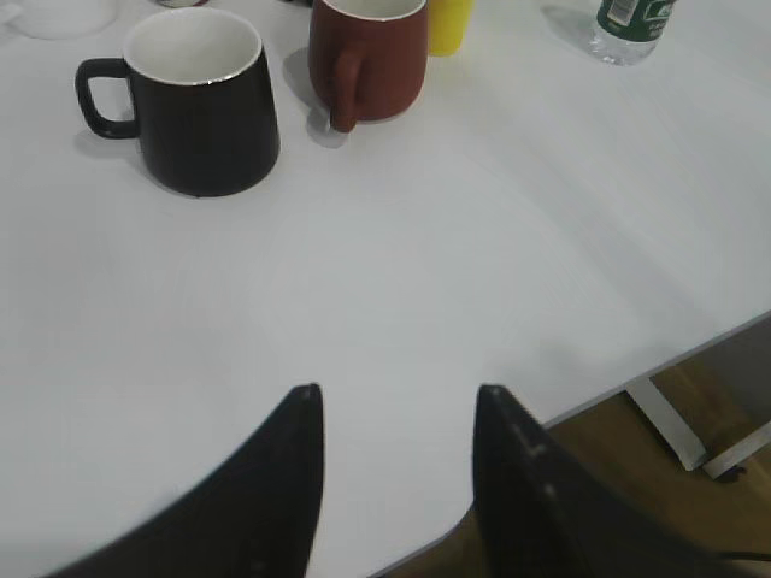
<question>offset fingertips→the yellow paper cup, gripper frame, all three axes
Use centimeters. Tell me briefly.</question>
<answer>Shift 4.2 centimetres right, 8.5 centimetres up and 43.3 centimetres forward.</answer>
